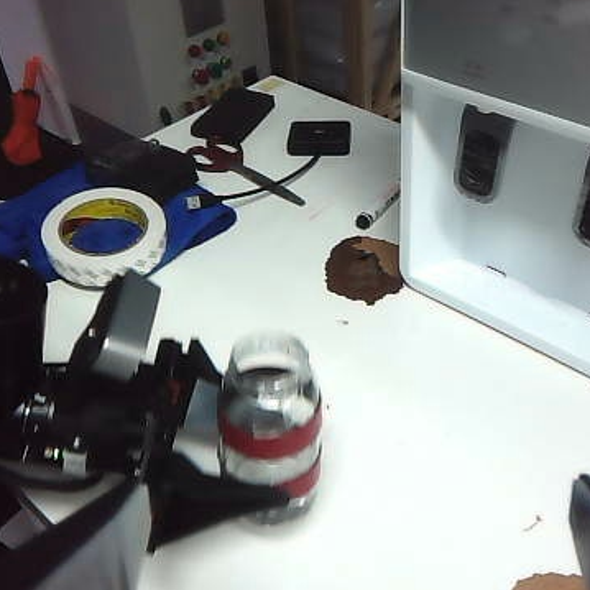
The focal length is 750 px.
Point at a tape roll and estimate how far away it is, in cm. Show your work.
Position in the image: (89, 268)
Edges: (46, 253), (164, 218)
Span in pixels = sqrt((164 - 46)^2 + (253 - 218)^2) = 123 px
True span ≈ 11.2 cm
Distance = focal length * true span / span in pixels = 750 * 11.2 / 123 = 68.3 cm
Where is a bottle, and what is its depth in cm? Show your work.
Position in the image: (271, 395)
Edges: (219, 428), (319, 428)
Span in pixels = 319 - 219 = 100 px
True span ≈ 6.0 cm
Distance = focal length * true span / span in pixels = 750 * 6.0 / 100 = 45.0 cm
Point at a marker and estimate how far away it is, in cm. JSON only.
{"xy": [365, 217], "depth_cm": 77.7}
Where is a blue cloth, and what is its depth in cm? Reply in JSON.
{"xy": [15, 219], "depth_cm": 77.9}
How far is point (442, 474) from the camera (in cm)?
54.8
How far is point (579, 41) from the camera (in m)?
0.446
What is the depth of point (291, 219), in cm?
79.6
